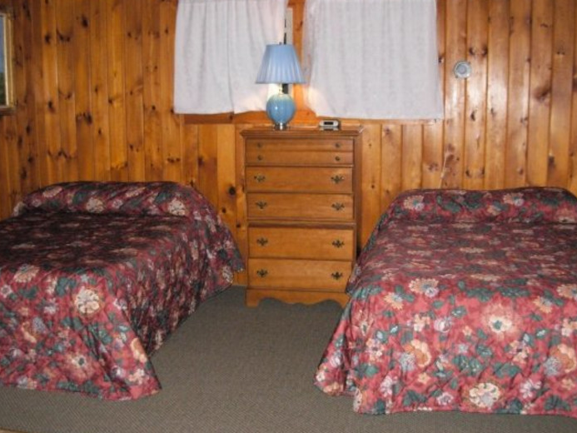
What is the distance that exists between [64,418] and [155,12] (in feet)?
8.38

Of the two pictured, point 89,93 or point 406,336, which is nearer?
point 406,336

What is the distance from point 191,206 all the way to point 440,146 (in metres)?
1.42

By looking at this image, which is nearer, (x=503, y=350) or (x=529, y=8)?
(x=503, y=350)

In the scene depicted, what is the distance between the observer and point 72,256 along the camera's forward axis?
3178 mm

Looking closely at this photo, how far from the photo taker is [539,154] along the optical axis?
4093 millimetres

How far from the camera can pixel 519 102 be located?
13.3ft

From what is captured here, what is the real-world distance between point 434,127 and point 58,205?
2145 millimetres

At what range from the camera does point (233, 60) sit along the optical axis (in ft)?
14.1

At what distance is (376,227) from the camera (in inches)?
159

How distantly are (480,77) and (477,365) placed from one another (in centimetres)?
196

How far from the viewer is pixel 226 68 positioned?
14.2 feet

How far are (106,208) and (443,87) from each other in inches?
77.3

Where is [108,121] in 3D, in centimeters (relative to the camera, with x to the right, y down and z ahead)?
(-111, -59, 458)

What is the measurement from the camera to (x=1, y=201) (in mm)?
4595

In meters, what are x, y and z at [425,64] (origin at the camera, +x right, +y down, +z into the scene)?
(0.74, -0.82, 4.07)

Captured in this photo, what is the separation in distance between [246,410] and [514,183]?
2121 mm

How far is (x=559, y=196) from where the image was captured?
12.4 ft

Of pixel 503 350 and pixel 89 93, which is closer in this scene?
pixel 503 350

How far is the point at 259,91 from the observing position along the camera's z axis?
14.1 feet

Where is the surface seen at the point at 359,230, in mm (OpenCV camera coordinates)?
(400, 78, 4244)
